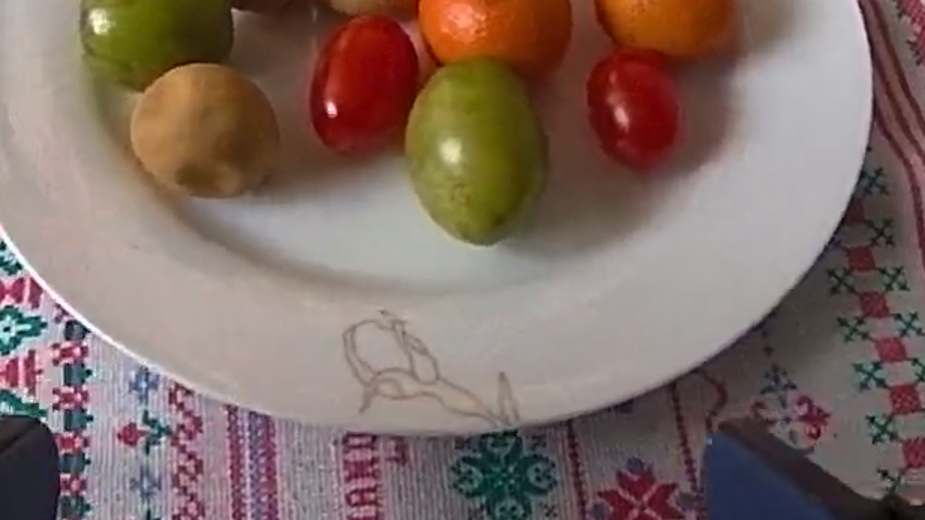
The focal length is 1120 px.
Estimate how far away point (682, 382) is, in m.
0.208
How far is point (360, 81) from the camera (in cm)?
22.4
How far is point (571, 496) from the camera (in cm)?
19.5
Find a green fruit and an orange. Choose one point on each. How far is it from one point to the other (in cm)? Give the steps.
Green fruit: pixel (472, 140), depth ~ 20.5 cm
Orange: pixel (498, 3), depth ~ 22.3 cm
Difference across the image ~ 2.9 cm
Depth difference = 22.3 - 20.5 = 1.8 cm
Straight-line distance = sqrt(difference across the image**2 + depth difference**2) = sqrt(2.9**2 + 1.8**2) = 3.4 cm
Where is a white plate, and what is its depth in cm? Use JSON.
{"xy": [315, 301], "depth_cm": 20.8}
